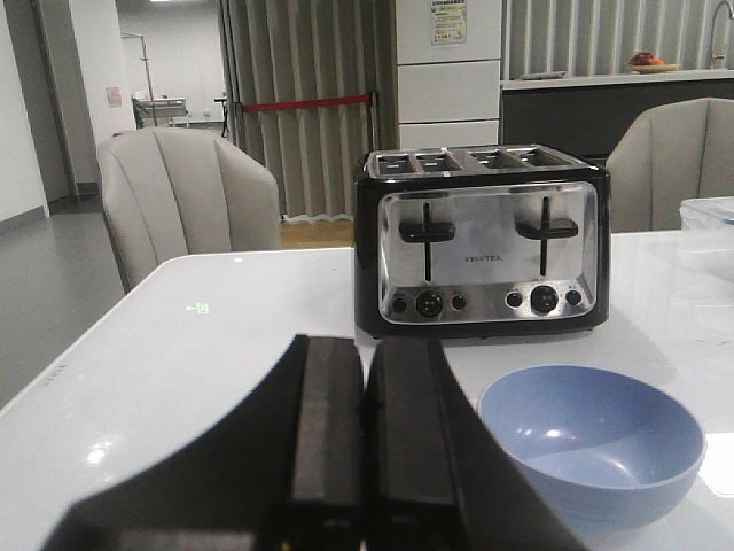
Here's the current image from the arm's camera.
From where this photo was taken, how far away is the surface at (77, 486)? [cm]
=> 40.7
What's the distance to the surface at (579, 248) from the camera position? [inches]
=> 22.0
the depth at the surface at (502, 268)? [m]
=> 0.565
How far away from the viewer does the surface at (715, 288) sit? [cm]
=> 69.6
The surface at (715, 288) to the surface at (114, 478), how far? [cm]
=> 68.3
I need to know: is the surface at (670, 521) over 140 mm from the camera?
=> Yes
